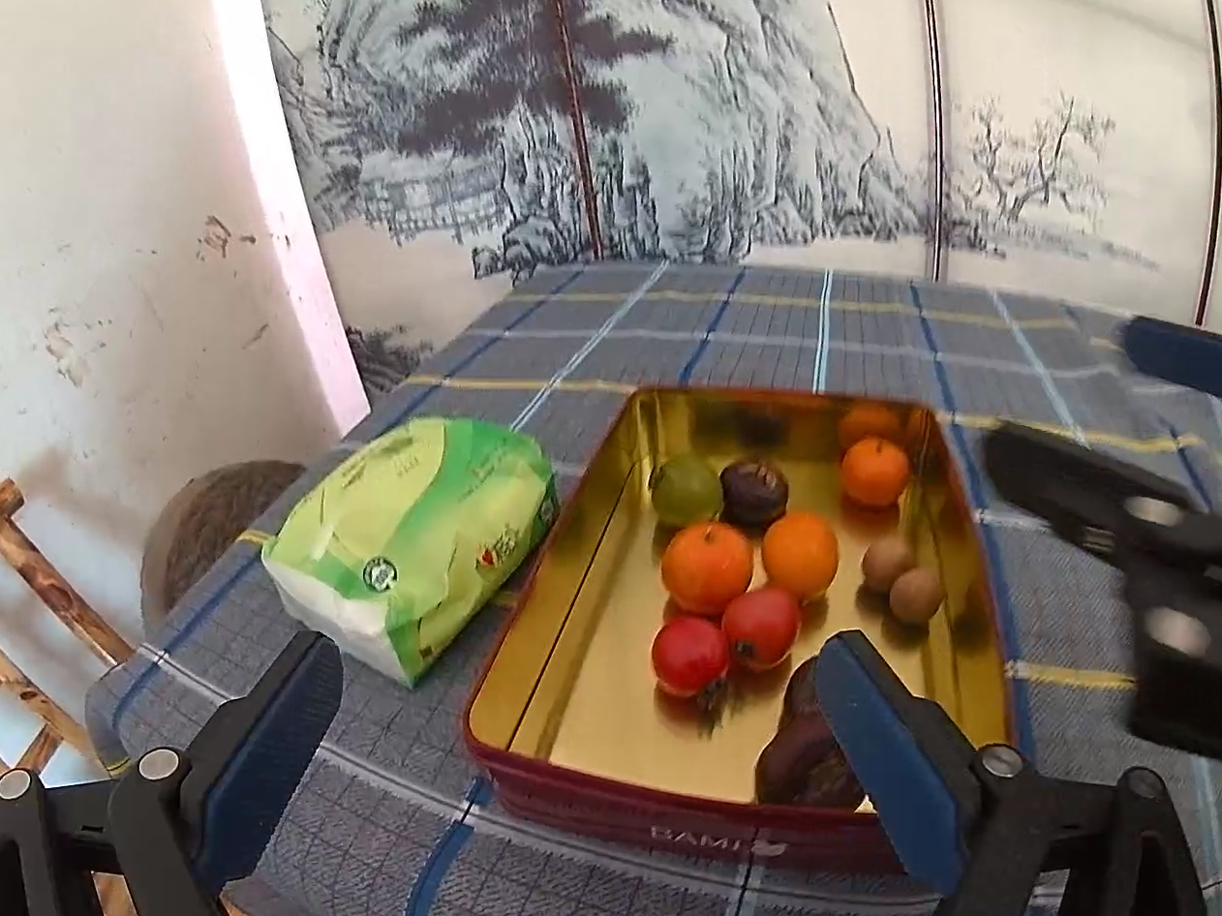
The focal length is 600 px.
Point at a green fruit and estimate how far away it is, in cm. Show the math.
Position in the image: (687, 493)
Edge pixels: (652, 499), (718, 481)
Size in the image = sqrt((718 - 652)**2 + (499 - 481)**2) = 68 px
True size ~ 3.5 cm
Depth = focal length * true size / size in the image = 600 * 3.5 / 68 = 30.9 cm
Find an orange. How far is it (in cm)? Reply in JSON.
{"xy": [801, 554], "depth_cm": 24.3}
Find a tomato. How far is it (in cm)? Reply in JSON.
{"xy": [763, 620], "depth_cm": 21.9}
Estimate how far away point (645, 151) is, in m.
0.726
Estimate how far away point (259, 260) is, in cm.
89.9
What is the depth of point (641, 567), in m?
0.294
